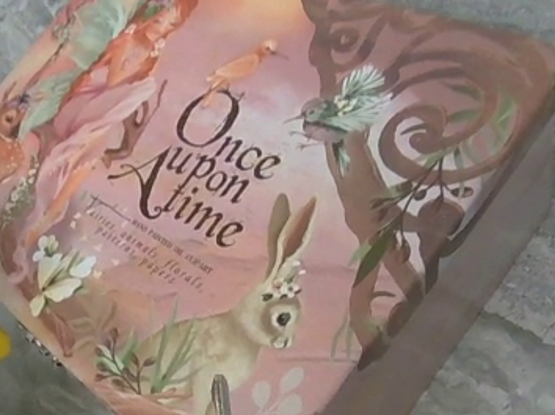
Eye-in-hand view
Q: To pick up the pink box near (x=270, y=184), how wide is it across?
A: 0.177 m
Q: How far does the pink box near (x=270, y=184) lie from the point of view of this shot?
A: 0.216 m
